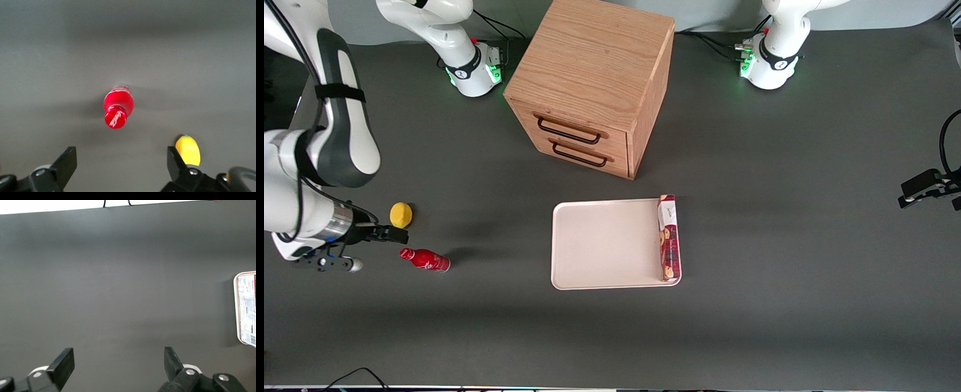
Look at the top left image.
<question>What is the remaining forward travel for the fingers to reach the coke bottle at (117, 107)?</question>
<answer>about 4.8 centimeters</answer>
<question>Please give the horizontal and the vertical move that line up the jaws with the coke bottle at (117, 107).</question>
<answer>left: 0.6 centimeters and up: 3.3 centimeters</answer>
